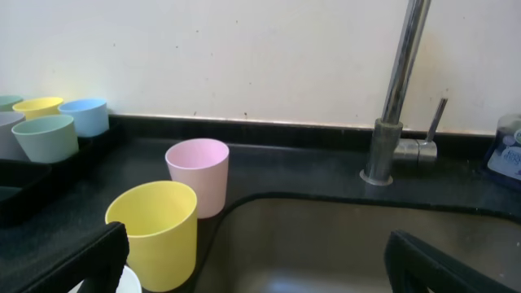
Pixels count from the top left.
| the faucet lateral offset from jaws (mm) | 180 to the right |
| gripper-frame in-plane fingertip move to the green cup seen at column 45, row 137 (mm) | 302 to the left, 86 down |
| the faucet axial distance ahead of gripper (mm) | 256 |
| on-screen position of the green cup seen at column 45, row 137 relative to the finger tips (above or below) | above |
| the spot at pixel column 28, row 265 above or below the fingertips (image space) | below |
